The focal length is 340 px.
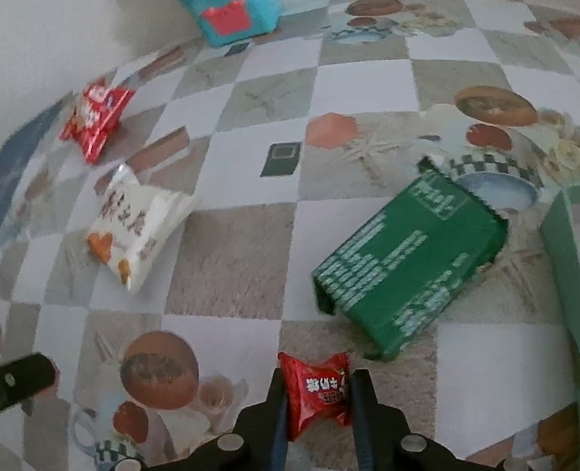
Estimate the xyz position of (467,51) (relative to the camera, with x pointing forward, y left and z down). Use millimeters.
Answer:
(203, -127, -145)

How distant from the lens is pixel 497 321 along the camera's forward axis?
0.116 m

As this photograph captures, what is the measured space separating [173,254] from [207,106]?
12.8 cm

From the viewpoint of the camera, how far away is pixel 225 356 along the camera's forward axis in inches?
5.70

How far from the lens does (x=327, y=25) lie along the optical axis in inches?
10.51

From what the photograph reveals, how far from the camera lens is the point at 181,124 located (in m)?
0.245

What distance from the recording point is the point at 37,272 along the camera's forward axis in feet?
0.750

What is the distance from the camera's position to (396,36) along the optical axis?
0.758 ft

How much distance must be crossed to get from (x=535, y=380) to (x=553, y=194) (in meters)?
0.094

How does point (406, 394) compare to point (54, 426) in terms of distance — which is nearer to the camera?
point (406, 394)

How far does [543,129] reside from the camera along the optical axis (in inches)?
6.01

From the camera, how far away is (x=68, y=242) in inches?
8.98

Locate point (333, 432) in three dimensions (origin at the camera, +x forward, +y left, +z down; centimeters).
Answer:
(11.5, -1.6, 7.6)

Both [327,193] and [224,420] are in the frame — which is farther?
[327,193]

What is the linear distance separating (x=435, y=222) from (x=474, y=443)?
8.7 cm

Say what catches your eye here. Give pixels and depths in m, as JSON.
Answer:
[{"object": "checkered-cloth table", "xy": [229, 254], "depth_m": 0.170}, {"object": "small red foil-wrapped candy", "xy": [318, 393], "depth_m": 0.101}]

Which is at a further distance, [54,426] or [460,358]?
[54,426]

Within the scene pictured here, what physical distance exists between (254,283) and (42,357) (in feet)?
0.391
